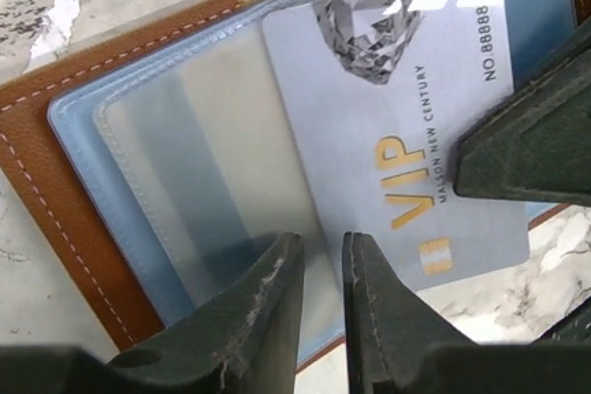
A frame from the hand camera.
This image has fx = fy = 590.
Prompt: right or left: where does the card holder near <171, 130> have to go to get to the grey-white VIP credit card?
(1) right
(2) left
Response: (1)

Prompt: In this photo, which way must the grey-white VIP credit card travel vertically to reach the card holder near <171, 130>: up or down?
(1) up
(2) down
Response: (2)

